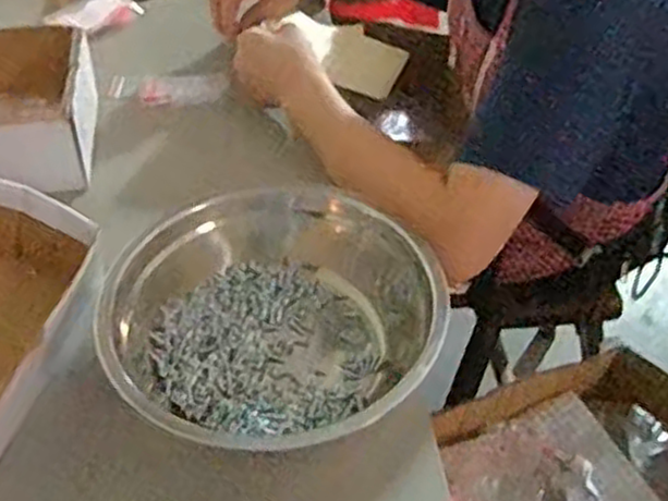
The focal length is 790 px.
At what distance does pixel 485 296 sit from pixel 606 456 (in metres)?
0.266

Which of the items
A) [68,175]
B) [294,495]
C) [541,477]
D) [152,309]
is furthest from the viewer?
[541,477]

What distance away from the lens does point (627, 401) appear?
1071 mm

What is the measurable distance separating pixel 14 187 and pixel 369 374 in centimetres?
35.2

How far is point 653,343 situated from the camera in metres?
1.784

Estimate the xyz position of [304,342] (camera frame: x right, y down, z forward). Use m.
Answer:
(-0.024, 0.075, 0.644)

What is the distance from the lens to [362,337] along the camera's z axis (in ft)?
2.120

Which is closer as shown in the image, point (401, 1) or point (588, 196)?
point (588, 196)

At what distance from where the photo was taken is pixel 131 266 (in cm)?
62.8

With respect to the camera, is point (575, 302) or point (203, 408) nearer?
point (203, 408)

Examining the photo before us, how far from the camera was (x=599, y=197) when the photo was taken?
0.977m

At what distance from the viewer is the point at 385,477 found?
0.540 meters

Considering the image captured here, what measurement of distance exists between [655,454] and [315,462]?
645 millimetres

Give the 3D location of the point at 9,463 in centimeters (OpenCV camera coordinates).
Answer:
(-23.2, 15.2, 56.5)

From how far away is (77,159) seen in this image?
2.565 ft

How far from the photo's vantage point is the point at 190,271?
26.21 inches

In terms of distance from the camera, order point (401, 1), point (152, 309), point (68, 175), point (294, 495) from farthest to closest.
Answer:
point (401, 1), point (68, 175), point (152, 309), point (294, 495)

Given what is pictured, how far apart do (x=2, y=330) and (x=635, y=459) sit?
796 millimetres

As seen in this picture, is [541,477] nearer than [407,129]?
Yes

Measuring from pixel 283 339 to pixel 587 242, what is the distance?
546mm

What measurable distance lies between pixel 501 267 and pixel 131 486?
2.111 ft

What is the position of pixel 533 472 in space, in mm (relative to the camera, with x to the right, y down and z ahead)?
(256, 284, 1014)

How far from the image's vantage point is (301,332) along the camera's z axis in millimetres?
649
